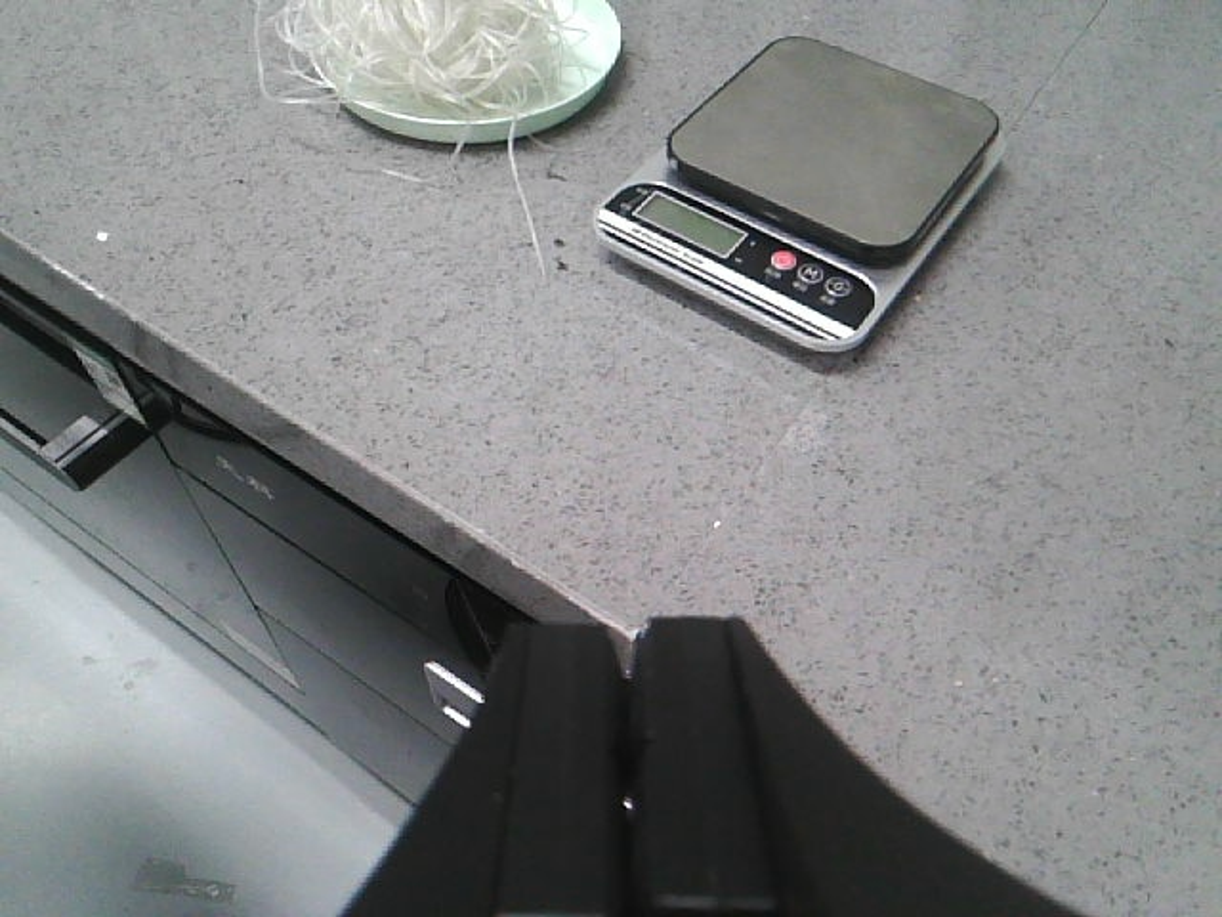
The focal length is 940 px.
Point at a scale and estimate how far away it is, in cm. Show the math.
Location: (804, 191)
Endpoints: (702, 104), (917, 266)
Size in pixels = √((917 − 702)² + (266 − 104)²) = 269 px
True size ≈ 14.3 cm
Distance = focal length × true size ÷ size in pixels = 940 × 14.3 ÷ 269 = 50.0 cm
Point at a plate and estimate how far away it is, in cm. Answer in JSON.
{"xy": [596, 52], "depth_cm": 56.4}
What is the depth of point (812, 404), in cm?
42.2
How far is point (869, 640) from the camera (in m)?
0.35
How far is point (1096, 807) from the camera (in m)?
0.32
